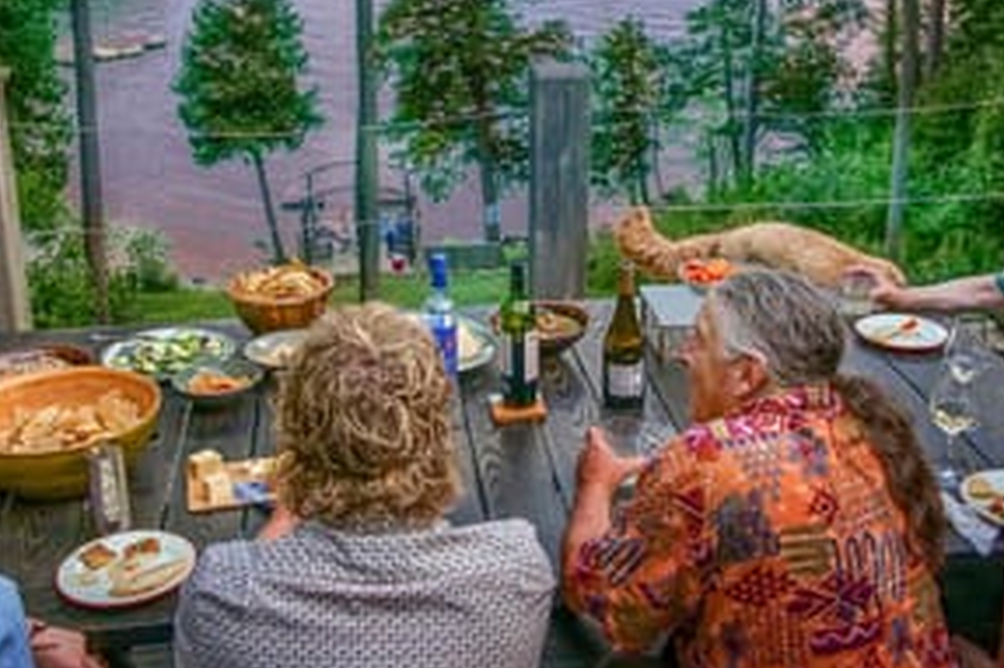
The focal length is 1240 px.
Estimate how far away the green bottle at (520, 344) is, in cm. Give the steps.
Endpoints: (518, 261), (521, 408)
True size ≈ 28.4 cm
Size in the image = √((521 - 518)² + (408 - 261)²) = 147 px
Depth = focal length × true size / size in the image = 1240 × 28.4 / 147 = 239.6 cm
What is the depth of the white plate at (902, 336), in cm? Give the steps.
Endpoints: (853, 330), (950, 336)
True size ≈ 21.7 cm
Size in the image = √((950 - 853)² + (336 - 330)²) = 97 px
Depth = focal length × true size / size in the image = 1240 × 21.7 / 97 = 277.4 cm
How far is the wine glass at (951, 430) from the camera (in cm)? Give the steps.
Endpoints: (952, 352), (952, 491)
True size ≈ 25.1 cm
Size in the image = 491 - 352 = 139 px
Depth = focal length × true size / size in the image = 1240 × 25.1 / 139 = 223.9 cm
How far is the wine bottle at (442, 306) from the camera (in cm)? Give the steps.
Endpoints: (432, 250), (450, 377)
True size ≈ 24.8 cm
Size in the image = √((450 - 432)² + (377 - 250)²) = 128 px
Depth = focal length × true size / size in the image = 1240 × 24.8 / 128 = 240.2 cm
